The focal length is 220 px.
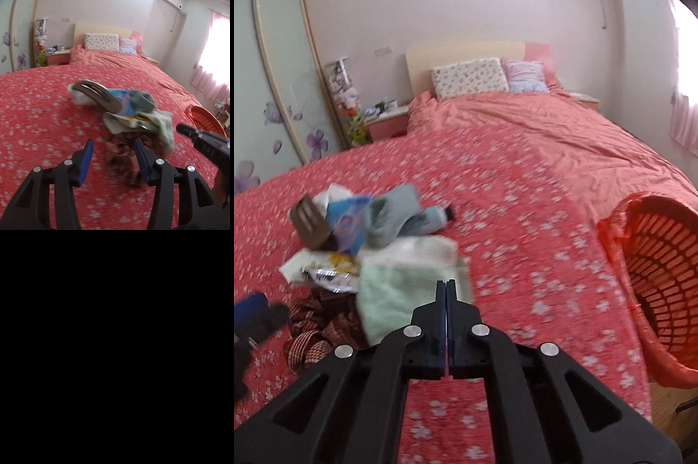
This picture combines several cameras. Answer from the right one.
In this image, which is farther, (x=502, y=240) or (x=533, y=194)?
(x=533, y=194)

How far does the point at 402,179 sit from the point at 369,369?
0.270 meters

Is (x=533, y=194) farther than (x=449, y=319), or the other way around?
(x=533, y=194)

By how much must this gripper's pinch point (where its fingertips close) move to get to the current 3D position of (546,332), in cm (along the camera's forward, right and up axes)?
(0.9, 6.9, -3.3)

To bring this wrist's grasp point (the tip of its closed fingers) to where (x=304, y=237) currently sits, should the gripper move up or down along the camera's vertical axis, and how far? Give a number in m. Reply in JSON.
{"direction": "up", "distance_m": 0.032}

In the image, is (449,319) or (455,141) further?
(455,141)

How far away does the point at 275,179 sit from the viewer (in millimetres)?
419

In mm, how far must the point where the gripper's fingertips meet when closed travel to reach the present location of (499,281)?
57

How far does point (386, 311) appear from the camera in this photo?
4.58 inches

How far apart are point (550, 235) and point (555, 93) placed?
210.1 cm

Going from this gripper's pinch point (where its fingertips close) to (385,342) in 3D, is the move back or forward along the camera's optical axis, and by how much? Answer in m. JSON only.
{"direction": "back", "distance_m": 0.063}

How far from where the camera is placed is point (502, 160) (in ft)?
0.995

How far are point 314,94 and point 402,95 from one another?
2.899 ft

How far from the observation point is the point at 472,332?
7.5 centimetres

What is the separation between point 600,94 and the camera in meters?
2.001

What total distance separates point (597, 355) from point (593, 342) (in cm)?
1.1

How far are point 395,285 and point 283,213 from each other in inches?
12.44

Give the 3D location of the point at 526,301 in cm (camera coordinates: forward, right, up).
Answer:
(15.6, 4.6, -5.2)

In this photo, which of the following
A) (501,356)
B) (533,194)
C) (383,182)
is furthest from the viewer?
(383,182)

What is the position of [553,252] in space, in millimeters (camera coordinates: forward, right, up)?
(185, 78, -18)

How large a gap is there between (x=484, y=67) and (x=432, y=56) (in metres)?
0.492

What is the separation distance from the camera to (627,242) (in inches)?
7.81

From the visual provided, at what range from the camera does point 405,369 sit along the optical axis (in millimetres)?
61

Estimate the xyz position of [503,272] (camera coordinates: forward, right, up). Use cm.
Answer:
(17.7, 3.1, -3.3)

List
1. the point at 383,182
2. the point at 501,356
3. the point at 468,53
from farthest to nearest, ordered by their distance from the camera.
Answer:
the point at 468,53
the point at 383,182
the point at 501,356

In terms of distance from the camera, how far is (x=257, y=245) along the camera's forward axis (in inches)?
9.10

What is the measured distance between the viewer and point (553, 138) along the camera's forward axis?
3.151ft
